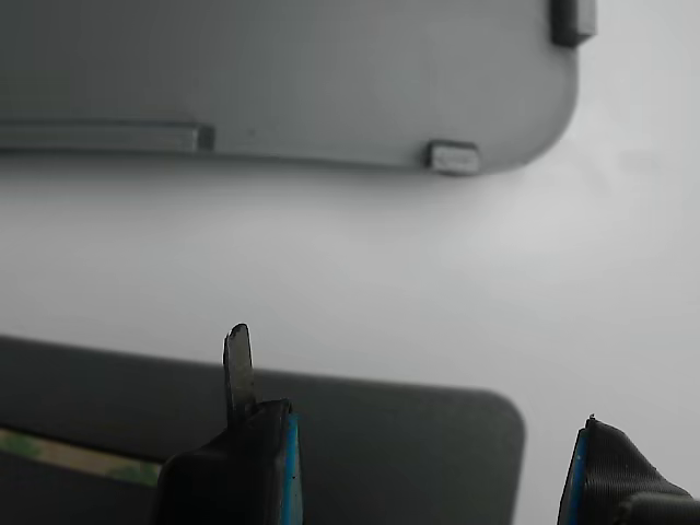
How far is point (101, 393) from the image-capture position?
262 millimetres

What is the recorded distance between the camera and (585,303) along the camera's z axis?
0.26 m

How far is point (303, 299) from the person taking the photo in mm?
267

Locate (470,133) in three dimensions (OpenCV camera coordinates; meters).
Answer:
(0.030, -0.041, 0.207)

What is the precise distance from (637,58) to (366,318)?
5.43 inches

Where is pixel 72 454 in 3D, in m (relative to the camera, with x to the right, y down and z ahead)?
(-0.110, 0.066, 0.259)

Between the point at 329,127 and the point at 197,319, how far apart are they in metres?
0.09

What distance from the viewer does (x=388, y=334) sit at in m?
0.27

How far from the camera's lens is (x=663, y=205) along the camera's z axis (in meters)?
0.25

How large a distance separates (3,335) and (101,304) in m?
0.05

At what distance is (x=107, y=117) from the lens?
0.691 feet

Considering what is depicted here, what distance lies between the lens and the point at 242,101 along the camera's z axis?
0.684ft

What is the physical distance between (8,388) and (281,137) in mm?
153

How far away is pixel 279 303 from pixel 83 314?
7.5cm

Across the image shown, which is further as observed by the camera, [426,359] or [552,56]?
[426,359]

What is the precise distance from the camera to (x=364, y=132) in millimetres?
208

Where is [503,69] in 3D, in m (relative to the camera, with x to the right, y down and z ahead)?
(0.040, -0.060, 0.205)

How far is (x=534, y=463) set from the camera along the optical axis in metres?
0.27

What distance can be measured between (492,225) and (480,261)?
1.3 centimetres

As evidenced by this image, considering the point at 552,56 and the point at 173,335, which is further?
the point at 173,335
